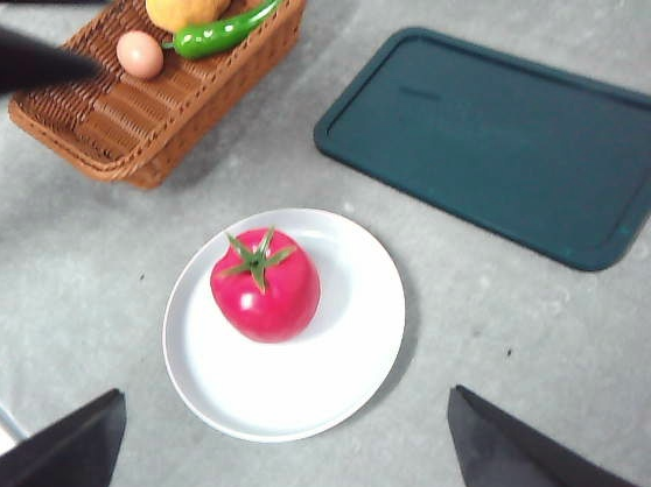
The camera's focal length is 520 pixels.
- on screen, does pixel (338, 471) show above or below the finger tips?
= below
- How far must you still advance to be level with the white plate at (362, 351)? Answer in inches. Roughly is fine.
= 9
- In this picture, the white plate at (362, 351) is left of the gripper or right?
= right
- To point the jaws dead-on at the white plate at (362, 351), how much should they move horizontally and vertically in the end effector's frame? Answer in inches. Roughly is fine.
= 2 right / 5 down
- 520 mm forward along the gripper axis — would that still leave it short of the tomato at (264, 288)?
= no
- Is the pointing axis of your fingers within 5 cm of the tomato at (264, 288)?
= no
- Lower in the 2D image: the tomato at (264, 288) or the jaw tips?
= the jaw tips
